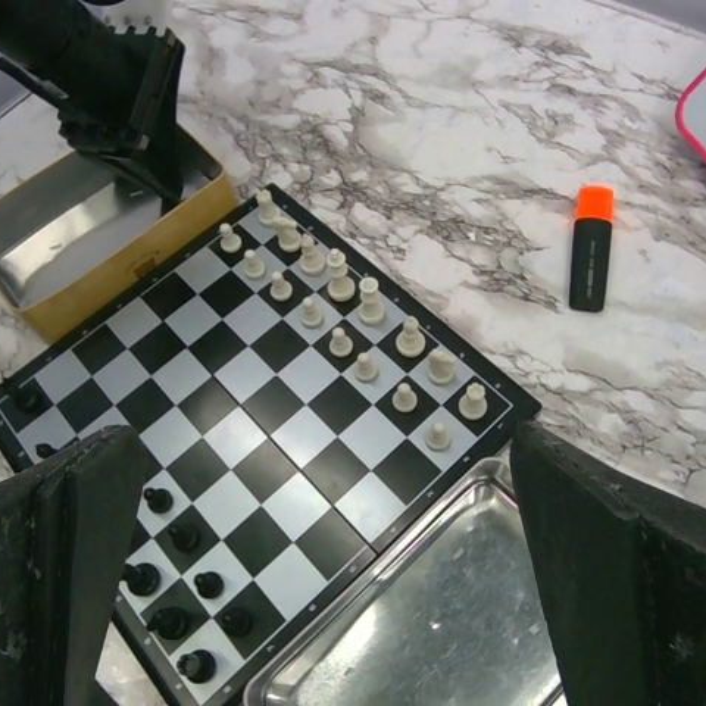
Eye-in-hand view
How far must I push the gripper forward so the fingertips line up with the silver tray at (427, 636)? 3.1 cm
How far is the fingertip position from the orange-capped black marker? 40.8 cm
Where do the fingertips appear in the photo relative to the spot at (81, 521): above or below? above
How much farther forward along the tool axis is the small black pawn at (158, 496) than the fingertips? 10.9 cm
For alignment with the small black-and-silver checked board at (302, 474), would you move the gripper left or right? left
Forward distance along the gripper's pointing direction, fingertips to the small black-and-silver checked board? 12.2 cm
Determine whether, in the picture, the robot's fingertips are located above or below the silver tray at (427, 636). above
